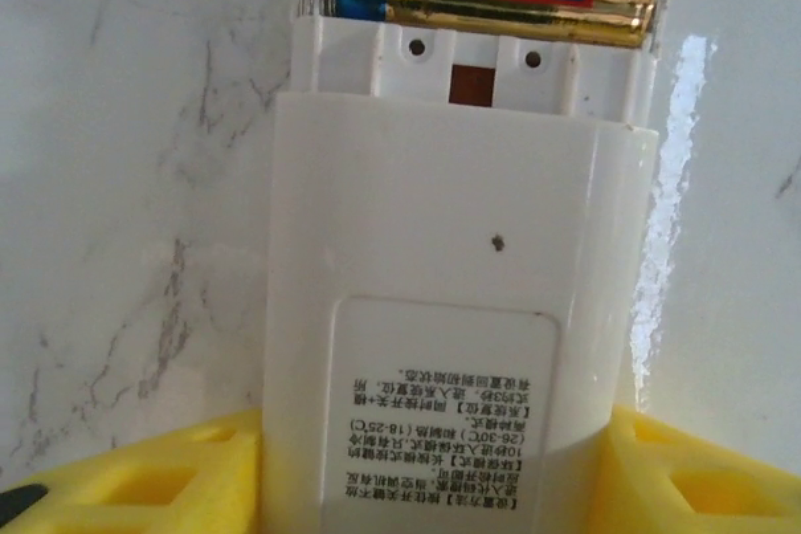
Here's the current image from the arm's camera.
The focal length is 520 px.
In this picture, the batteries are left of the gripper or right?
right

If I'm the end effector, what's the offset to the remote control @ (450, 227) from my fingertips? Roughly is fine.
0.00 meters to the right; 0.05 meters up; 0.01 meters back

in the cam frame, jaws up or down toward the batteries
up

